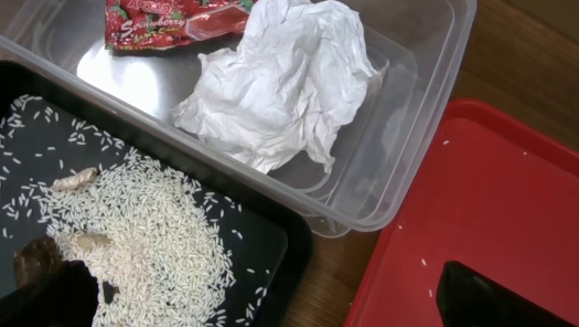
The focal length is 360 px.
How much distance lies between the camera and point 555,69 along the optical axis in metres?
0.378

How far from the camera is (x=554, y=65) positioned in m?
0.379

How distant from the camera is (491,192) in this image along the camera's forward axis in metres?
0.334

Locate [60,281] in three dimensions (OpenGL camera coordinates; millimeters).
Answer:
(-52, -27, -78)

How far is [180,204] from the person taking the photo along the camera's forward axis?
10.99 inches

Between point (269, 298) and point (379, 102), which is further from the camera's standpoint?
point (379, 102)

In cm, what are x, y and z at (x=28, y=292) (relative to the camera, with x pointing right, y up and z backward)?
(-5.4, -2.7, -7.1)

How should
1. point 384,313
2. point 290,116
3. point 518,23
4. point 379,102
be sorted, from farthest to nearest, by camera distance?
point 518,23, point 379,102, point 384,313, point 290,116

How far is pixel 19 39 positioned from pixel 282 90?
0.219m

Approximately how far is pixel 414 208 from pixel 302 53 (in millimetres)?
162

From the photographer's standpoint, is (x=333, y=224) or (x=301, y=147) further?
(x=333, y=224)

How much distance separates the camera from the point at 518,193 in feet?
1.112

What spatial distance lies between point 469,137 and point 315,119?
15.5 cm

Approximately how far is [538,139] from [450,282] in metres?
0.316

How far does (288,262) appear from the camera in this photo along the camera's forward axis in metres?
0.285

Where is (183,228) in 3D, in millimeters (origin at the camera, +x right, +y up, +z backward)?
(-83, -50, -276)

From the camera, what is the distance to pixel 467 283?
3.37 inches

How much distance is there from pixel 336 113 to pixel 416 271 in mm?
147

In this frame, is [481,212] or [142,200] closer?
[142,200]

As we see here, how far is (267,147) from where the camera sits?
0.898ft

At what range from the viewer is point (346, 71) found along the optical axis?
303 mm

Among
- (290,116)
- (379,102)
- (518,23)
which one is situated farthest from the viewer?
(518,23)

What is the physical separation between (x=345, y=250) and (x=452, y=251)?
0.094 metres
